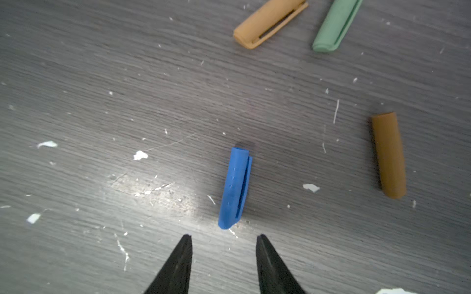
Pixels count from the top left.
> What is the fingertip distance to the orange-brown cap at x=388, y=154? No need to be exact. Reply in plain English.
Something like 5 inches.
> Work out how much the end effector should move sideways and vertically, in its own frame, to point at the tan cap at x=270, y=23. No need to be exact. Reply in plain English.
It's 1 inch to the right and 4 inches up in the gripper's frame.
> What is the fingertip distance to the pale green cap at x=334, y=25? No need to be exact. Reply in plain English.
Something like 6 inches.
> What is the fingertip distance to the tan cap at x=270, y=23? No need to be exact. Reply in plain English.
Something like 5 inches.
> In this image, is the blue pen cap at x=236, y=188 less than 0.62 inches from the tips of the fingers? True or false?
false
